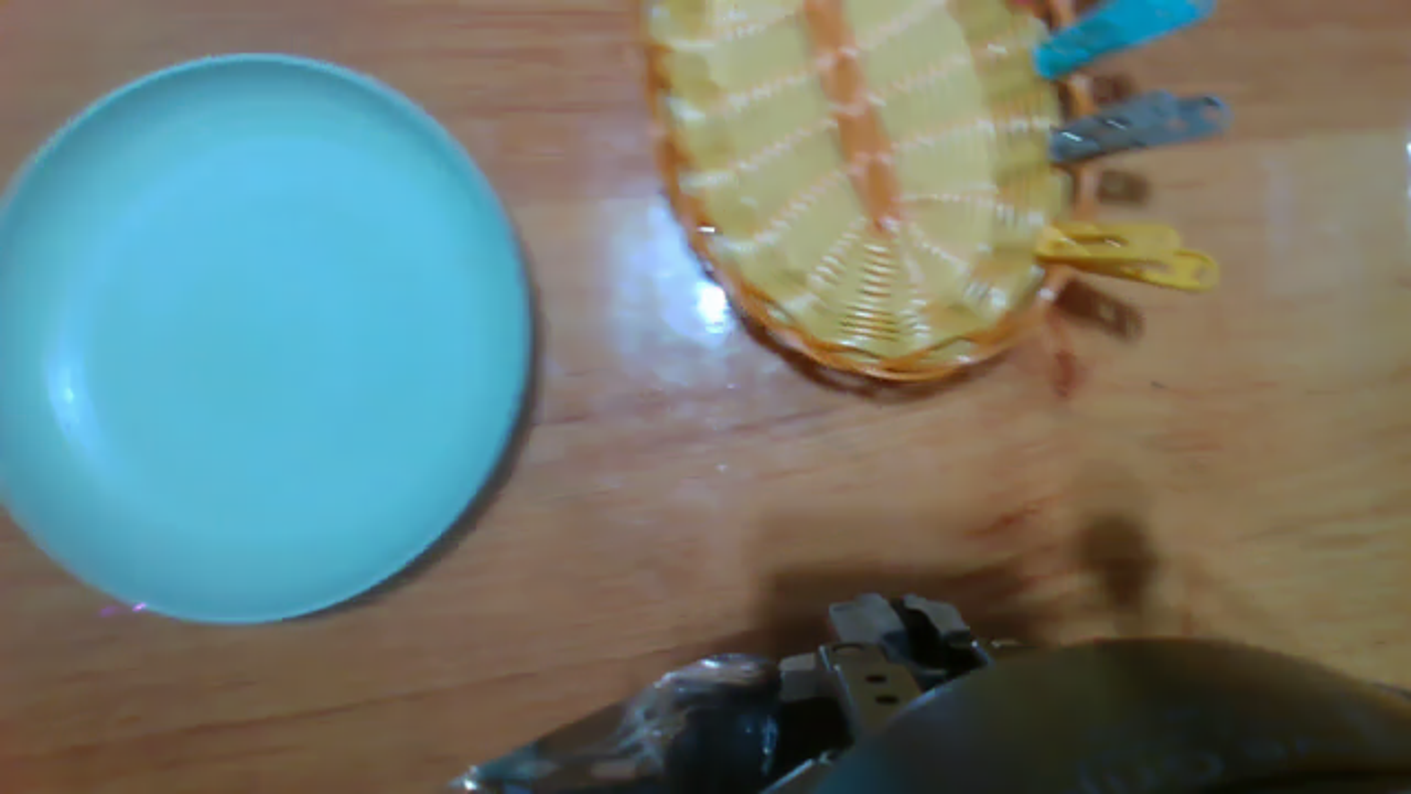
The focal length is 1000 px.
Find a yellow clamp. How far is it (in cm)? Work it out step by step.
Location: (1134, 252)
Edge pixels: (1124, 277), (1134, 223)
Span in pixels = sqrt((1134 - 1124)**2 + (277 - 223)**2) = 55 px
Physical span ~ 1.7 cm
Distance = focal length * physical span / span in pixels = 1000 * 1.7 / 55 = 30.9 cm
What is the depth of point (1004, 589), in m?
0.348
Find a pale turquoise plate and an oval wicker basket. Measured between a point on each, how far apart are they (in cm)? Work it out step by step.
Pale turquoise plate: pixel (267, 323), depth ~ 35.3 cm
Oval wicker basket: pixel (854, 113), depth ~ 34.3 cm
Gap in the image plane ~ 21.7 cm
Depth gap = 35.3 - 34.3 = 1.0 cm
Distance = sqrt(gap in the image plane**2 + depth gap**2) = sqrt(21.7**2 + 1.0**2) = 21.7 cm
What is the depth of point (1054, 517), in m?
0.349
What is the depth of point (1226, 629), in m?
0.347
